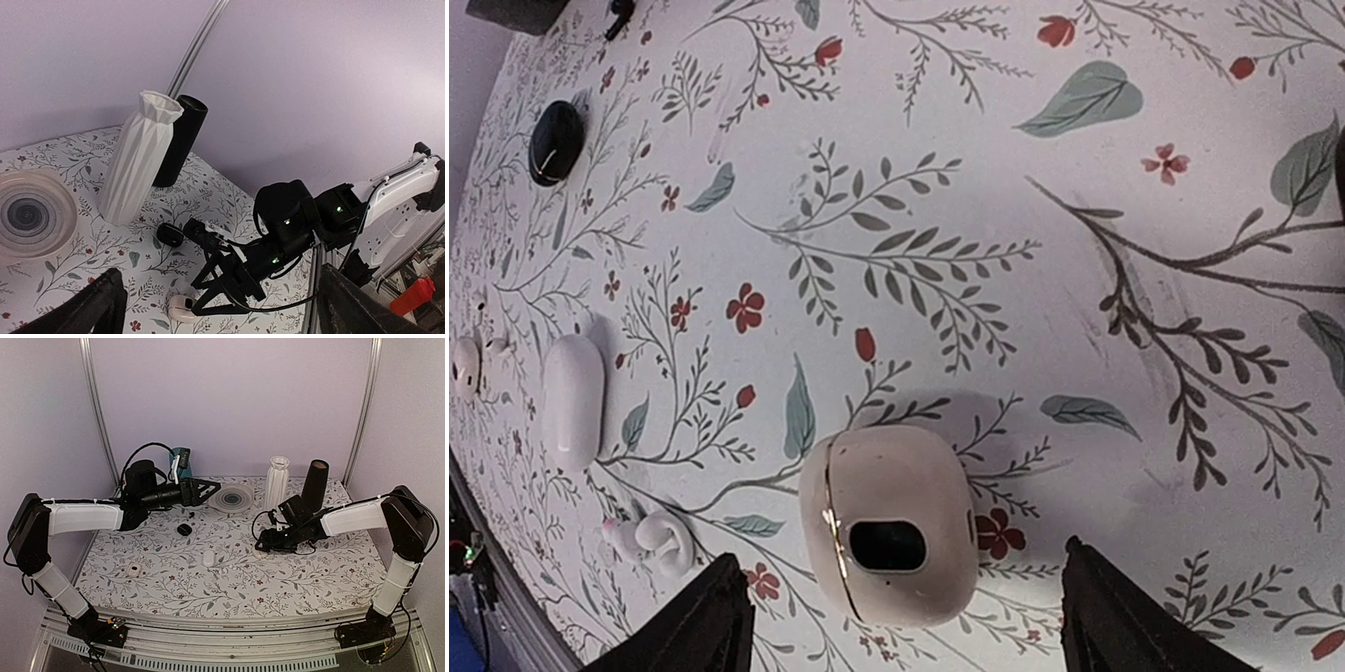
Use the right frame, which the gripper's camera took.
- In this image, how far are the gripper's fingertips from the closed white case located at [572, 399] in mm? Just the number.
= 170
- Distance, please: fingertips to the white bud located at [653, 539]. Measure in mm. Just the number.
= 122
